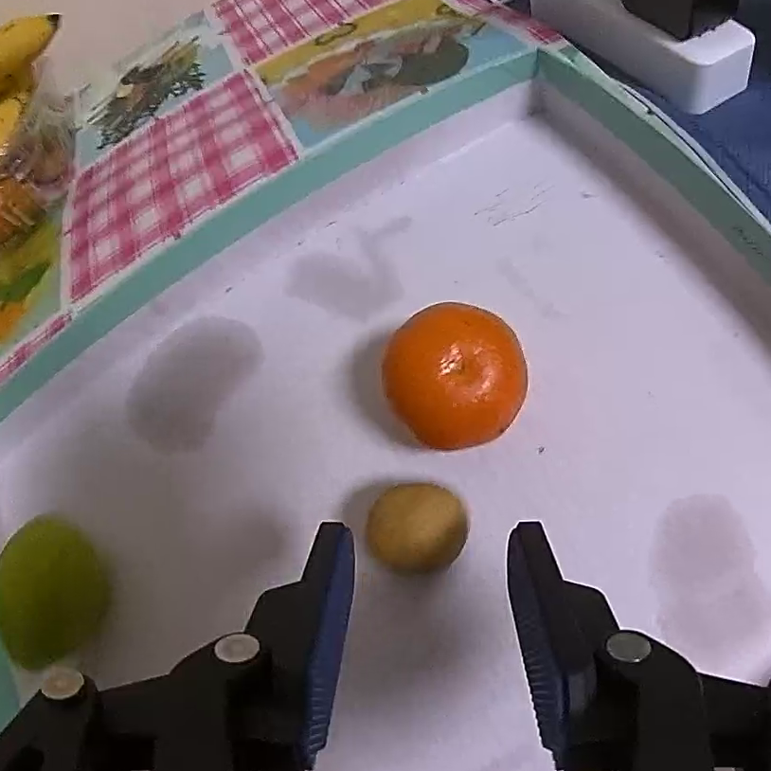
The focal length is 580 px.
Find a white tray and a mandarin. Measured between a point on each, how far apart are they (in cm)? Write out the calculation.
White tray: pixel (699, 464), depth ≈ 15.2 cm
Mandarin: pixel (452, 369), depth ≈ 14.4 cm
Difference in the image plane ≈ 7.6 cm
Depth difference = 15.2 − 14.4 = 0.8 cm
Straight-line distance = √(difference in the image plane² + depth difference²) = √(7.6² + 0.8²) = 7.6 cm
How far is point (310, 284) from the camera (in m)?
0.201
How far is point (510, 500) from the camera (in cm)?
15.9
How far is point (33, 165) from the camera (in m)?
0.256
